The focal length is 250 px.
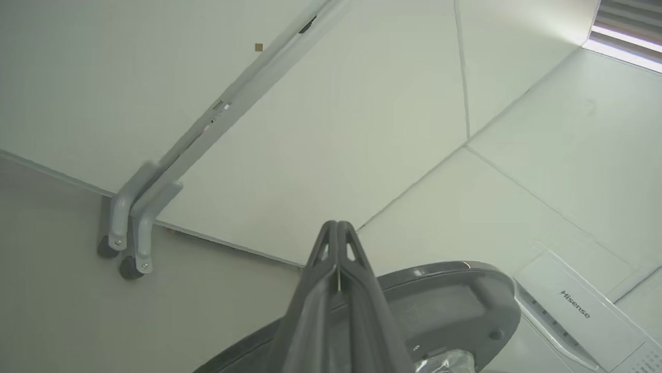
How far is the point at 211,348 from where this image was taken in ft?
2.42
